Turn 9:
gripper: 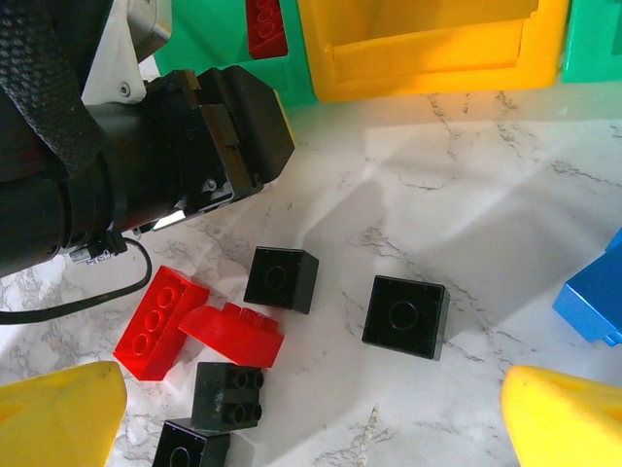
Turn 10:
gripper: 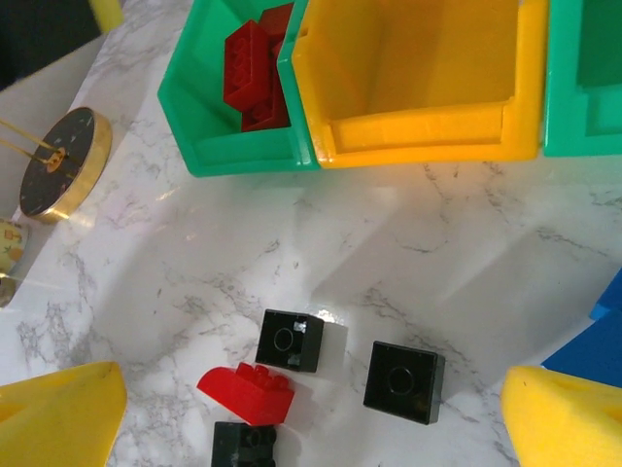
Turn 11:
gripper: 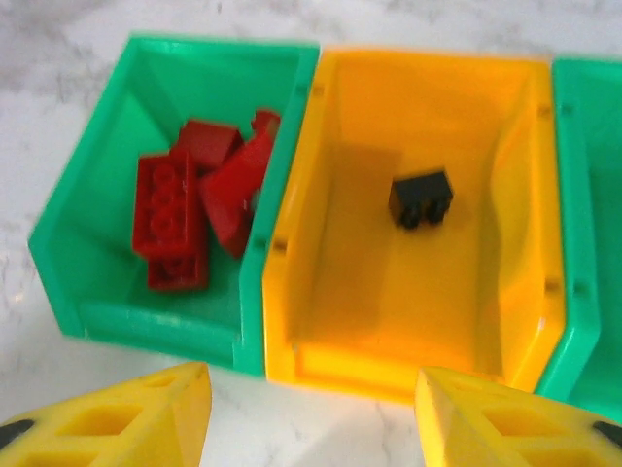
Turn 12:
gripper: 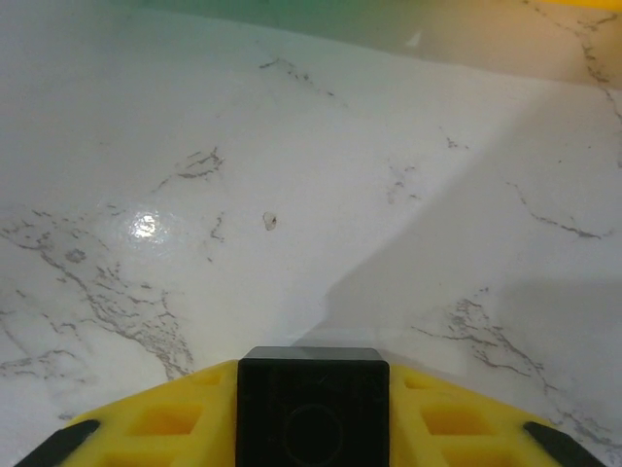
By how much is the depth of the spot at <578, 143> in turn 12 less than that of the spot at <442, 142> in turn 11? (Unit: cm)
14.5 cm.
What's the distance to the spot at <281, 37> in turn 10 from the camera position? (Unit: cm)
About 30.3 cm.
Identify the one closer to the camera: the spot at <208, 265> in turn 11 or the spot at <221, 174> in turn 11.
The spot at <221, 174> in turn 11.
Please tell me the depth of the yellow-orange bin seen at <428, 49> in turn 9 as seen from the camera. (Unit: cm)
About 18.4 cm.
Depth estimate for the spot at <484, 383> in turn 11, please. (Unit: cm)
About 7.8 cm.
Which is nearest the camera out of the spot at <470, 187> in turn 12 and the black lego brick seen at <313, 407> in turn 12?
The black lego brick seen at <313, 407> in turn 12.
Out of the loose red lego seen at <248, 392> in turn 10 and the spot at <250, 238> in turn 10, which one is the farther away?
The spot at <250, 238> in turn 10.
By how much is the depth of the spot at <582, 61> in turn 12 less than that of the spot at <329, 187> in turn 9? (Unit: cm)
12.4 cm.
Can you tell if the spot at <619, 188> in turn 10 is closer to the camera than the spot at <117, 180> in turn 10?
Yes.
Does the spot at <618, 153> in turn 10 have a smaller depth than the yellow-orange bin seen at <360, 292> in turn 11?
Yes.
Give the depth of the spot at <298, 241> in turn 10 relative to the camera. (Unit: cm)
About 26.6 cm.
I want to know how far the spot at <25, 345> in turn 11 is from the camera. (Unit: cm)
About 24.7 cm.
